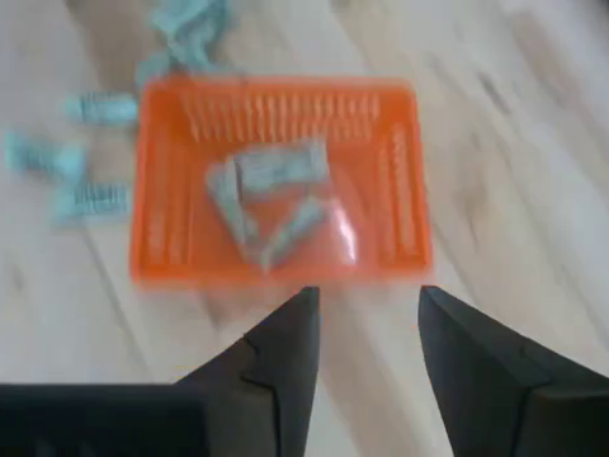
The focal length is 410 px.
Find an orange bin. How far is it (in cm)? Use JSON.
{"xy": [209, 116], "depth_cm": 25.0}
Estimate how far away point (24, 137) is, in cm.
26.5
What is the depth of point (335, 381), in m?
0.252
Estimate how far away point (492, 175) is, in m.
0.298
